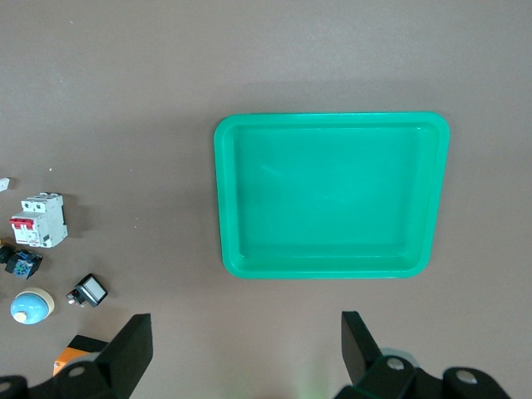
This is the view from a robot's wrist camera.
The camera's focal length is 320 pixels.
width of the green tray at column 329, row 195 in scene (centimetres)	33.4
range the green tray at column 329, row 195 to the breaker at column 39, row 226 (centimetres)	44.0
